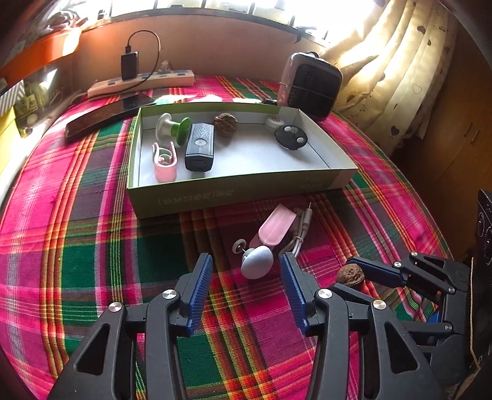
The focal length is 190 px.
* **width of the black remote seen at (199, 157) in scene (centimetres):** 2.6
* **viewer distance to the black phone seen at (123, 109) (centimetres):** 22.3
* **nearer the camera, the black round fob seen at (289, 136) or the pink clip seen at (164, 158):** pink clip
